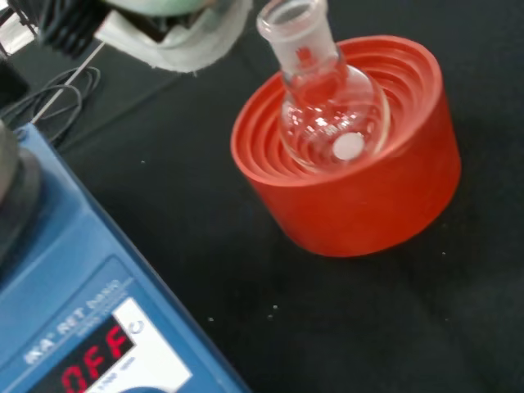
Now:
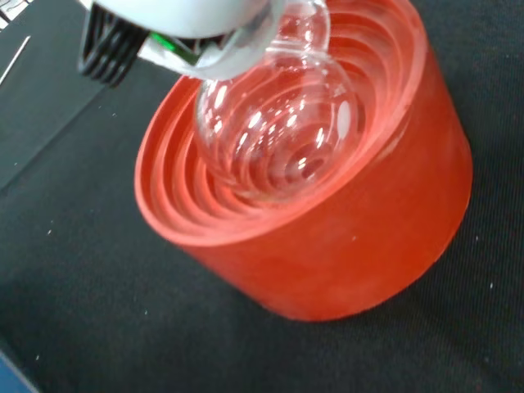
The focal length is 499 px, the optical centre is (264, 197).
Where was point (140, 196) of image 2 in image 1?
[234, 147]
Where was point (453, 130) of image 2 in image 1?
[446, 152]
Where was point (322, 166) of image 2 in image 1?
[356, 155]
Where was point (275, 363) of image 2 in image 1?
[294, 276]
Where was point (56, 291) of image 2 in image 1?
[144, 204]
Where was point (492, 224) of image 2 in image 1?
[457, 219]
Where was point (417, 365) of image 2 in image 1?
[385, 292]
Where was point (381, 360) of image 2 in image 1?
[363, 285]
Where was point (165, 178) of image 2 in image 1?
[251, 140]
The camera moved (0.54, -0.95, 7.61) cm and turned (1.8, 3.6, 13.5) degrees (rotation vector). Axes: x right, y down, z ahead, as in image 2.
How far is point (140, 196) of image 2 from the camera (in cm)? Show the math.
In image 1: (234, 147)
Lens distortion: small
With the camera's turn undone = (234, 147) rotated by (-1.8, -3.6, -13.5) degrees = (194, 174)
Shift in x = 194 - 140 = 54 px
Pixels from centre = 194 - 264 = -70 px
Depth = (focal length * move right - pixels from centre * move ahead) / shift = (499 * 0.54 - (-70) * 7.61) / 54 = (269.46 - (-532.7)) / 54 = 802.16 / 54 = 14.9 cm
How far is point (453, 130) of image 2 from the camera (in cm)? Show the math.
In image 1: (446, 152)
Lens distortion: small
With the camera's turn undone = (446, 152) rotated by (-1.8, -3.6, -13.5) degrees = (398, 132)
Shift in x = 398 - 453 = -55 px
Pixels from centre = 398 - 264 = 134 px
Depth = (focal length * move right - pixels from centre * move ahead) / shift = (499 * 0.54 - 134 * 7.61) / (-55) = (269.46 - 1019.74) / (-55) = -750.28 / (-55) = 13.6 cm
